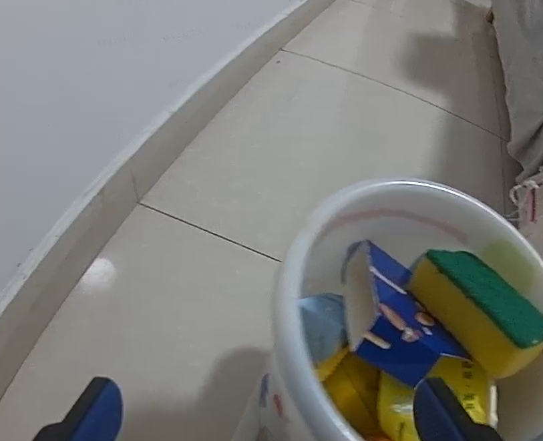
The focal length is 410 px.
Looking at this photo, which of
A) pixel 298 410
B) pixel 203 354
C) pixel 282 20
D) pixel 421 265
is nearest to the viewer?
pixel 298 410

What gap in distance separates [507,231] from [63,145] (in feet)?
1.402

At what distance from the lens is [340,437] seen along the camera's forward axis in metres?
0.144

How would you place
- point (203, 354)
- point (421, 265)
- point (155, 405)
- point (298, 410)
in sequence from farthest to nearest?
1. point (203, 354)
2. point (155, 405)
3. point (421, 265)
4. point (298, 410)

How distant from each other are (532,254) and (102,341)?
1.518 ft

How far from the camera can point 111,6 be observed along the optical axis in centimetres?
38.3

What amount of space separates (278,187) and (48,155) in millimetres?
366

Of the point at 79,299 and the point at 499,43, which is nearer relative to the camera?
the point at 79,299

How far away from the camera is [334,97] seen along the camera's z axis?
855 mm

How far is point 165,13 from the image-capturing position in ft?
1.582

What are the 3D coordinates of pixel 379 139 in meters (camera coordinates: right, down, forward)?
(0.210, -0.164, 0.783)

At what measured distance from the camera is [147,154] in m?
0.578

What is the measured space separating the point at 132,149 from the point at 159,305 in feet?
0.716

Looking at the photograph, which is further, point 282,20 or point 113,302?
point 282,20

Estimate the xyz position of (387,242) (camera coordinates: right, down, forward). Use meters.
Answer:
(0.081, 0.014, 0.279)

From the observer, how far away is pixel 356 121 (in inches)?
31.85

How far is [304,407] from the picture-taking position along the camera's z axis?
15.2cm

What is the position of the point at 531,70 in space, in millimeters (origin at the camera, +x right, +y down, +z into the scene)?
(573, -356, 742)

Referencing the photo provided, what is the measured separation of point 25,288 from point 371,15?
4.278 ft

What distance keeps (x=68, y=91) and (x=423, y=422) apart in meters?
0.429

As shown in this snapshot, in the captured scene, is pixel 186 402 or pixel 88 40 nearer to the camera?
pixel 88 40

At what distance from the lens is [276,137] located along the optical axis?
739mm

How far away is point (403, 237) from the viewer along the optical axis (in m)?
0.273
